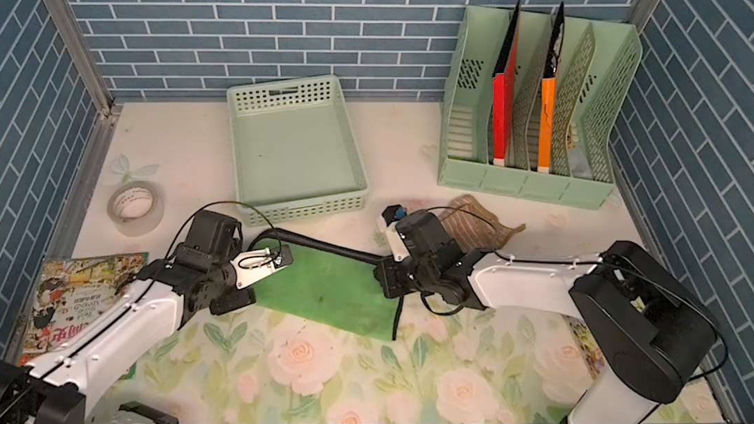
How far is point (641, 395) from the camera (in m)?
0.490
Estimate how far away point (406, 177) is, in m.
1.094
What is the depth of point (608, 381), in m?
0.545
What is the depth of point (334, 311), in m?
0.891
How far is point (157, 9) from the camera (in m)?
1.073
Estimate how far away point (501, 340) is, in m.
0.875
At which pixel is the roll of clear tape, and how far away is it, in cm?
(137, 209), 103.0 cm
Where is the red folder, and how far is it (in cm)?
(502, 86), 88.0 cm
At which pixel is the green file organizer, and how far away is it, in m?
(542, 96), 0.864 m
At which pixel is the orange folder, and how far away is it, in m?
(550, 80), 0.849 m
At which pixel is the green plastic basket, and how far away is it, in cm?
(295, 156), 112.7 cm
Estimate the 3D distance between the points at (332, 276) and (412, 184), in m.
0.276
